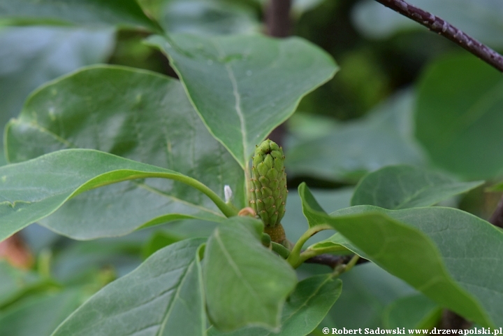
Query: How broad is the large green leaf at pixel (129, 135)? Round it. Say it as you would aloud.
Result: nine centimetres
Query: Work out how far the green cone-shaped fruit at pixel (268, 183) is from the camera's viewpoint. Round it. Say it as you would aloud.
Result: thirty-three centimetres
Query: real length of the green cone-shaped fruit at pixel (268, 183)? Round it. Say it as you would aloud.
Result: four centimetres
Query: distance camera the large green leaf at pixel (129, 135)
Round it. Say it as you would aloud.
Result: forty centimetres
